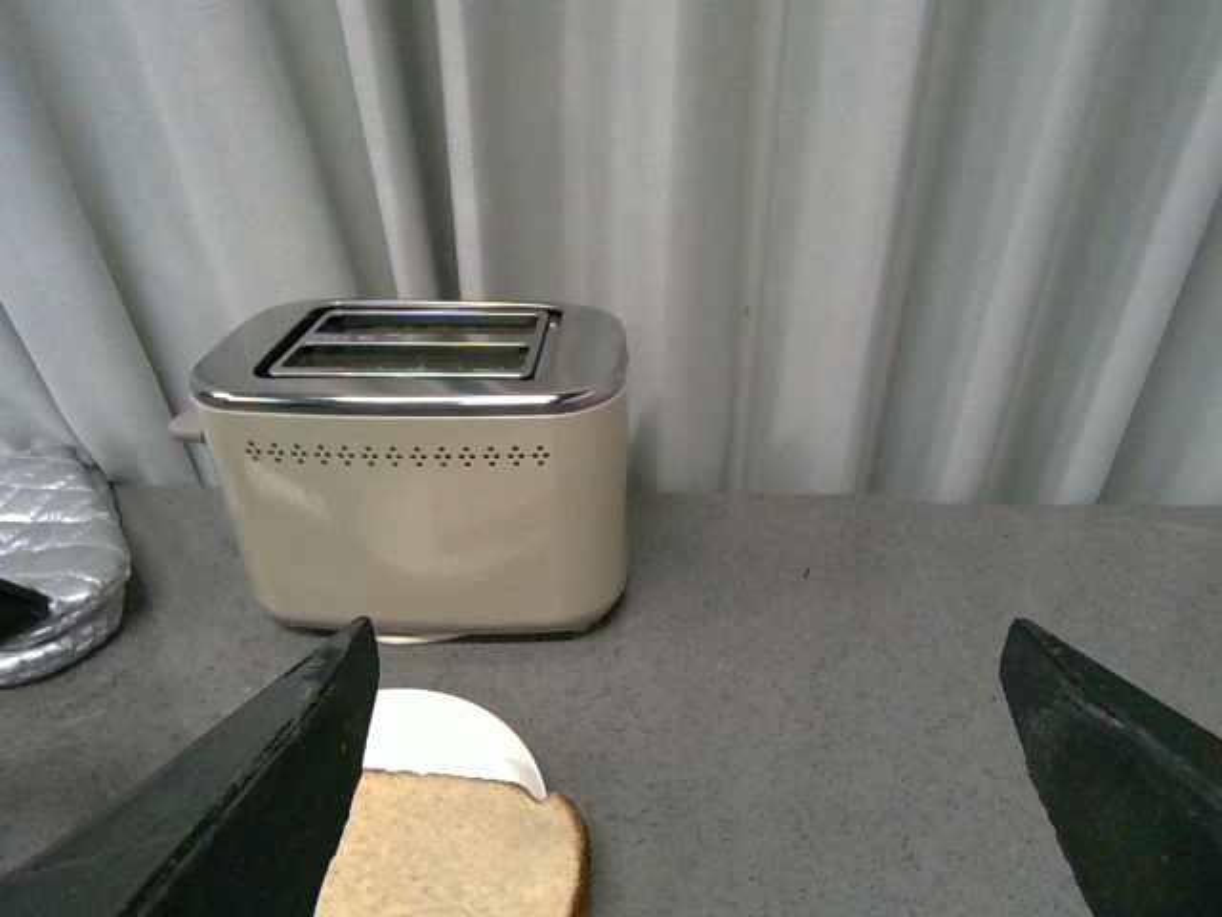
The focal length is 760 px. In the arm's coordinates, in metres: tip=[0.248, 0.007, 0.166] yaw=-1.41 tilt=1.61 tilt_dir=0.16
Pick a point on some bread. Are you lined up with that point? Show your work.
Bread: at (440, 845)
Where the gripper would land if lowered straight down: below the picture
Offset right in the picture ≈ -0.095 m
Offset up in the picture ≈ 0.151 m
Picture right, in the arm's axes = (cos(yaw), sin(yaw)) = (cos(-1.41), sin(-1.41)) = (0.160, -0.987)
Picture up, in the arm's axes = (-sin(yaw), cos(yaw)) = (0.987, 0.160)
Move = offset right * picture right + offset up * picture up = -0.095 * (0.160, -0.987) + 0.151 * (0.987, 0.160) = (0.134, 0.118) m
New position = tip + move = (0.248, 0.007) + (0.134, 0.118) = (0.382, 0.125) m
Distance to move = sqrt(0.134^2 + 0.118^2) = 0.179 m
Lined up (within 0.02 m)? 0.179 >= 0.02, so no
